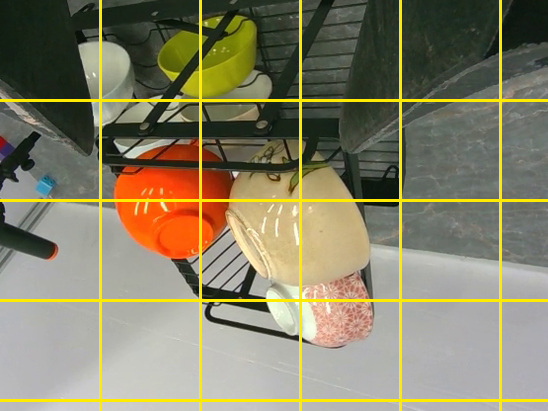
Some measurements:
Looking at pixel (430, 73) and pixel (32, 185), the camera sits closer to pixel (430, 73).
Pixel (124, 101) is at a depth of 0.492 m.
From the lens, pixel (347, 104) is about 0.144 m away.
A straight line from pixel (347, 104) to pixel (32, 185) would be 1.043 m long.
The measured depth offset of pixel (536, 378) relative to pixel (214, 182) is 0.257 m.
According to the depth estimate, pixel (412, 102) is 0.101 m from the camera.
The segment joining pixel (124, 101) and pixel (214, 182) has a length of 0.216 m.
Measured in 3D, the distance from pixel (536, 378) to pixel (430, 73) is 0.656 m.
